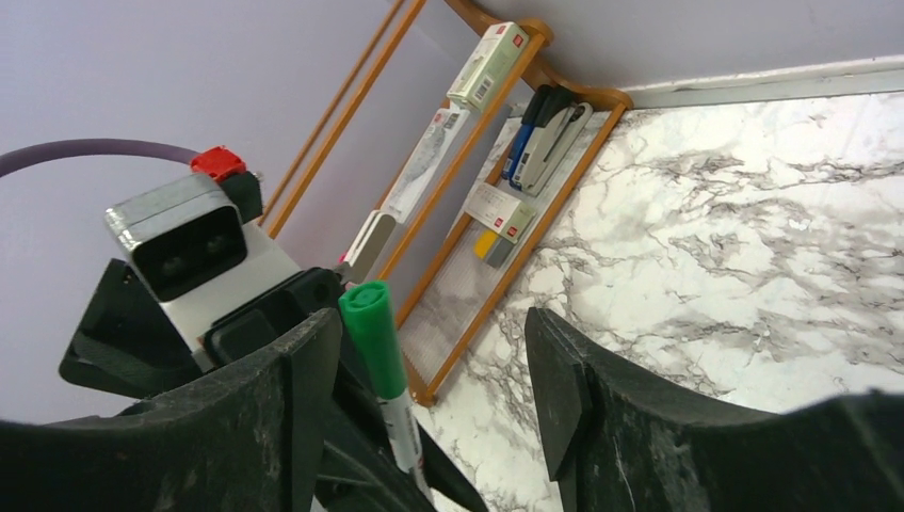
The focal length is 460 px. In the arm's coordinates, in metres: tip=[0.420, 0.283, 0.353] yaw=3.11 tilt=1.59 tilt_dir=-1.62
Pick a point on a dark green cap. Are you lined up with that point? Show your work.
Dark green cap: pixel (366, 304)
Going straight down, the gripper lands at: (778, 497)
Offset right in the picture ≈ 0.009 m (measured in the arm's xy plane; from this camera angle, the point appears left of the landing spot)
Offset up in the picture ≈ -0.016 m (measured in the arm's xy plane; from this camera angle, the point appears above the landing spot)
Picture right, in the arm's axes = (cos(yaw), sin(yaw)) = (cos(3.11), sin(3.11)) = (-1.000, 0.032)
Picture up, in the arm's axes = (-sin(yaw), cos(yaw)) = (-0.032, -1.000)
Move = offset right × picture right + offset up × picture up = 0.009 × (-1.000, 0.032) + (-0.016) × (-0.032, -1.000) = (-0.008, 0.016) m
New position = tip + move = (0.420, 0.283) + (-0.008, 0.016) = (0.412, 0.299) m
Length of the move = √((-0.008)² + 0.016²) = 0.018 m
Lined up (within 0.02 m)? 0.018 < 0.02, so yes
